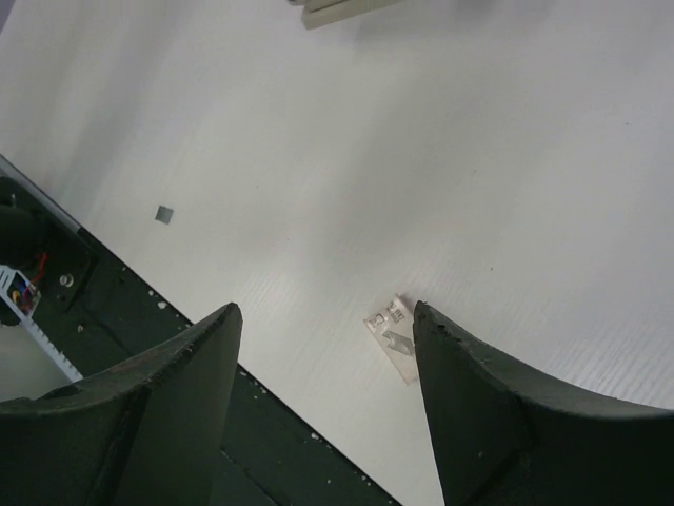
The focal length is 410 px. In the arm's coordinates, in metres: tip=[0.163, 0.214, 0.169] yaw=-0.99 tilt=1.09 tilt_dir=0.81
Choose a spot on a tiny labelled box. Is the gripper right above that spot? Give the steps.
Tiny labelled box: at (390, 326)
Going straight down, the gripper lands at: (413, 319)
Offset right in the picture ≈ -0.014 m
Offset up in the picture ≈ -0.004 m
Picture right, in the arm's axes = (cos(yaw), sin(yaw)) = (cos(-0.99), sin(-0.99)) = (0.549, -0.836)
Picture up, in the arm's axes = (-sin(yaw), cos(yaw)) = (0.836, 0.549)
Move = offset right * picture right + offset up * picture up = -0.014 * (0.549, -0.836) + (-0.004) * (0.836, 0.549) = (-0.011, 0.010) m
New position = tip + move = (0.163, 0.214) + (-0.011, 0.010) = (0.152, 0.224) m
Distance to move = sqrt((-0.011)^2 + 0.010^2) = 0.015 m
Lined up (within 0.02 m)? 0.015 < 0.02, so yes
